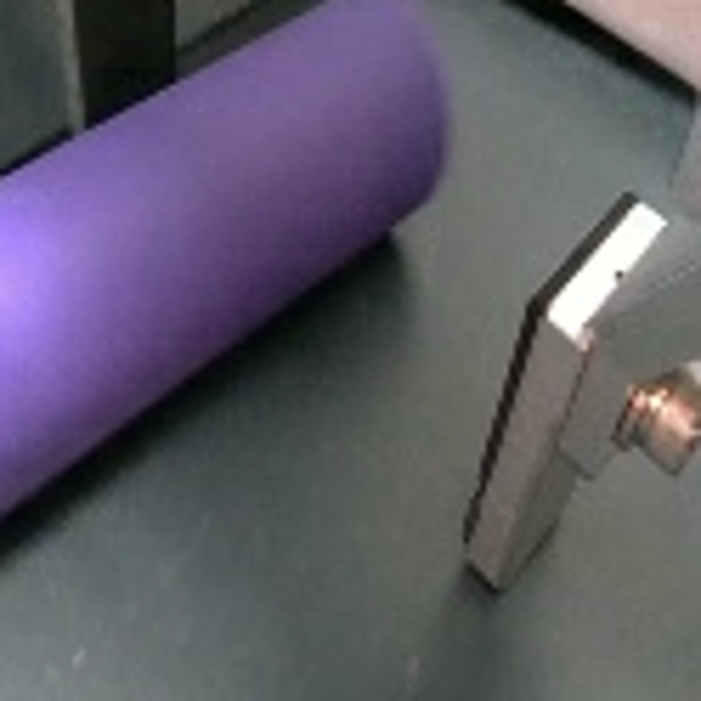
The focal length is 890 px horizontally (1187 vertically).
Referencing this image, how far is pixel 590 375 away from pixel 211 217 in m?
0.054

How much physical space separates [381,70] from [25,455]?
7.4 centimetres

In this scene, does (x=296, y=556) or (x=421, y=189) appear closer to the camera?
(x=296, y=556)

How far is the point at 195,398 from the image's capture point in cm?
14.5

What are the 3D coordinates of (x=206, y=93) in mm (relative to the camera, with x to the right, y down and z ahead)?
(-22, -30, 138)

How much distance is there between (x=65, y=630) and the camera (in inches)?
4.62

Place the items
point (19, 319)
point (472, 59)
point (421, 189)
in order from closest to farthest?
point (19, 319) < point (421, 189) < point (472, 59)

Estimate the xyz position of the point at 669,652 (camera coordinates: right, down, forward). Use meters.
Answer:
(0.045, 0.032, 0.129)

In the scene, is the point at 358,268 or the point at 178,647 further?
the point at 358,268

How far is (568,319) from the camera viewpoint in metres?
0.117

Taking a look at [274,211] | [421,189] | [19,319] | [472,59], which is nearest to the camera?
[19,319]

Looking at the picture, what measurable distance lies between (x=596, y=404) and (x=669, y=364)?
11mm

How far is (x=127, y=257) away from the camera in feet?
0.397

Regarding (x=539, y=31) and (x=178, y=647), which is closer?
(x=178, y=647)

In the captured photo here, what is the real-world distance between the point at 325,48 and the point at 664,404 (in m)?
0.067

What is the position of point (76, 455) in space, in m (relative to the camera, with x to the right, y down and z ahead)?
(-0.039, 0.011, 0.123)

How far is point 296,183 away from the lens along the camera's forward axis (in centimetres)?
13.8

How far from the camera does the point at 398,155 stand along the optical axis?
150 mm

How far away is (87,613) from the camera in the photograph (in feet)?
0.391

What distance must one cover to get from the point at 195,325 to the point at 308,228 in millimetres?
22

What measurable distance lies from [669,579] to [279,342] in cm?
6.8

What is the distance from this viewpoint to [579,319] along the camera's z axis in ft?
0.385

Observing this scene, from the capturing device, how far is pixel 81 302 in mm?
116
